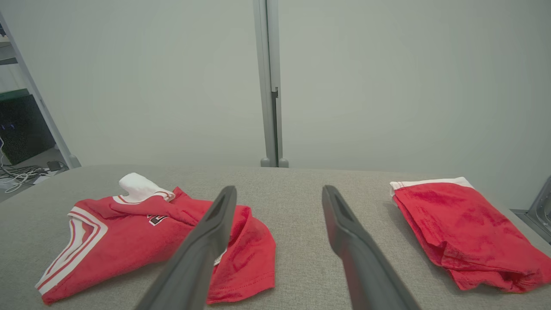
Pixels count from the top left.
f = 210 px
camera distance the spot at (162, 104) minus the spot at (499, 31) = 11.1 in.
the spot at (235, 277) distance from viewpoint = 9.2 in.
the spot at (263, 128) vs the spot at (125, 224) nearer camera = The spot at (125, 224).
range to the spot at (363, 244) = 2.8 in.
